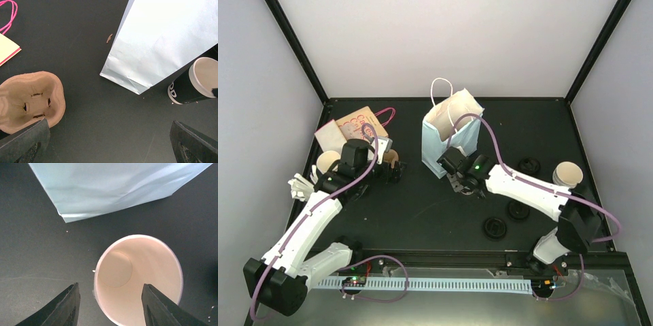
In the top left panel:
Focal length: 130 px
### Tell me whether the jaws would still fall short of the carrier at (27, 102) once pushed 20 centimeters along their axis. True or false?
False.

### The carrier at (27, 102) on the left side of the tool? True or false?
True.

